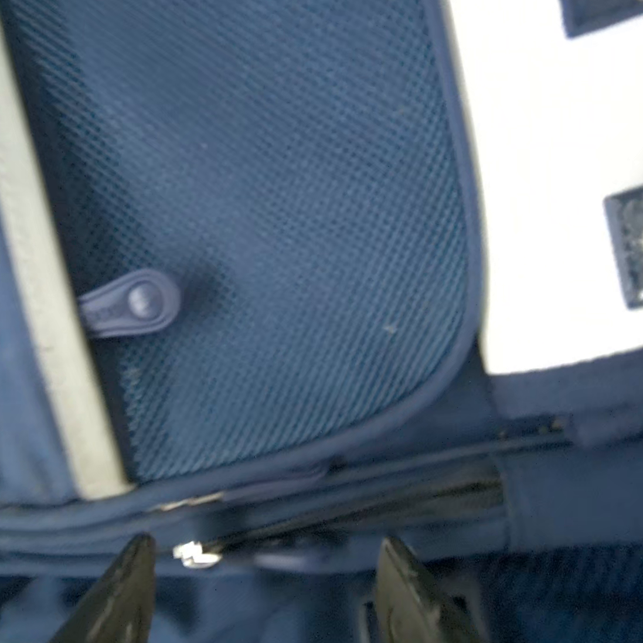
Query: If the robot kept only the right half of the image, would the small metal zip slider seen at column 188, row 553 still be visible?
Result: No.
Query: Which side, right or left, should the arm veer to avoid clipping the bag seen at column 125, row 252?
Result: Right.
